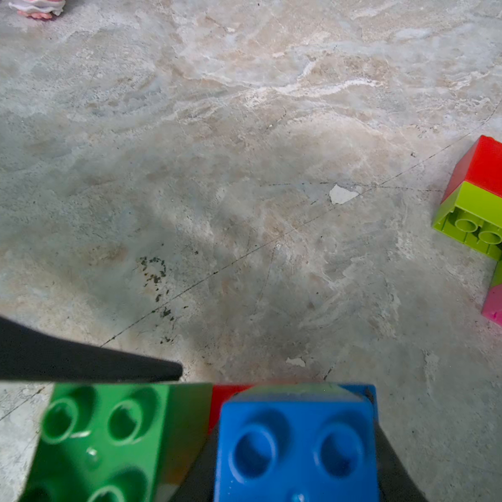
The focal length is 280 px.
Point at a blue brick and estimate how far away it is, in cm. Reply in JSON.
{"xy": [295, 438], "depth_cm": 5.7}
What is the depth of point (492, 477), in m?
0.155
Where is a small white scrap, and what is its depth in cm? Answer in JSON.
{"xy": [342, 195], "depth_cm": 21.2}
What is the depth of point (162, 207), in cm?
20.1
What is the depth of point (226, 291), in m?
0.183
